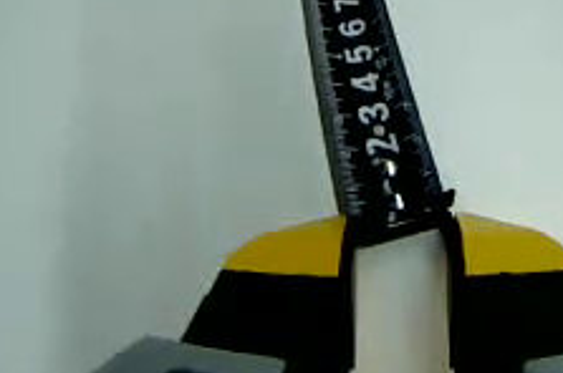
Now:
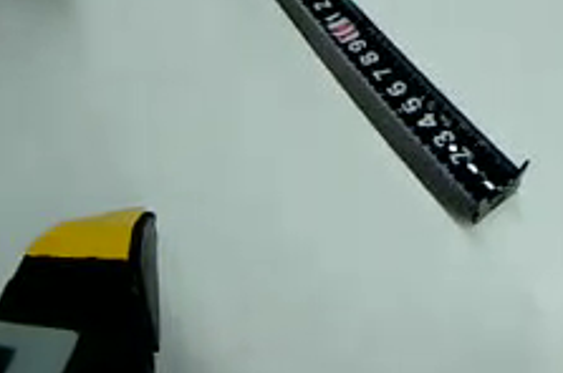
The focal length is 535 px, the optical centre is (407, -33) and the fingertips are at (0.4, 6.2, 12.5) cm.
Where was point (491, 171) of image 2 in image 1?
[409, 182]
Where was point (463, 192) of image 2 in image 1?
[355, 196]
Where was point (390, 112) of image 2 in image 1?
[324, 55]
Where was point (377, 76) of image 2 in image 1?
[337, 6]
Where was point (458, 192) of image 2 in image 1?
[353, 193]
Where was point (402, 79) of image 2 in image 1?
[365, 18]
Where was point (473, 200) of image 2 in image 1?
[361, 212]
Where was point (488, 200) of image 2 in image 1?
[389, 223]
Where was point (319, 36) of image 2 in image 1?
out of view
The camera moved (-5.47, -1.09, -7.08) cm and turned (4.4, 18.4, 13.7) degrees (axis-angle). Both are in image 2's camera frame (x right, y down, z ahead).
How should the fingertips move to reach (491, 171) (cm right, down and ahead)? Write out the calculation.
Match in image 1: (409, 182)
Lens distortion: large, but it mostly cancels out here
With the camera's turn undone = (409, 182) rotated by (-4.4, -18.4, -13.7) degrees = (291, 254)
Shift in x = 291 - 491 = -200 px
Pixels from centre = 291 - 407 = -116 px
Depth = (focal length * move right - pixels from centre * move ahead) / shift = (535 * (-5.47) - (-116) * (-7.08)) / (-200) = (-2926.45 - 821.28) / (-200) = -3747.73 / (-200) = 18.7 cm
Right of the camera ~ 3.1 cm
Down from the camera ~ 7.6 cm
Offset = (right, down, depth) - fingertips = (3.1, 7.6, 18.7) - (0.4, 6.2, 12.5) = (2.7, 1.4, 6.2) cm
Would the fingertips close on that exact spot? no
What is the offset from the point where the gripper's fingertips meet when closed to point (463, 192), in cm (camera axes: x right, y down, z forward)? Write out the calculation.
Match in image 1: (355, 196)
Lens distortion: large, but it mostly cancels out here
With the camera's turn undone = (355, 196) rotated by (-4.4, -18.4, -13.7) degrees = (236, 293)
Shift in x = 236 - 463 = -227 px
Pixels from centre = 236 - 407 = -171 px
Depth = (focal length * move right - pixels from centre * move ahead) / shift = (535 * (-5.47) - (-171) * (-7.08)) / (-227) = (-2926.45 - 1210.68) / (-227) = -4137.13 / (-227) = 18.2 cm
Right of the camera ~ 2.0 cm
Down from the camera ~ 8.2 cm
Offset = (right, down, depth) - fingertips = (2.0, 8.2, 18.2) - (0.4, 6.2, 12.5) = (1.6, 2.0, 5.7) cm
Would the fingertips close on that exact spot? no
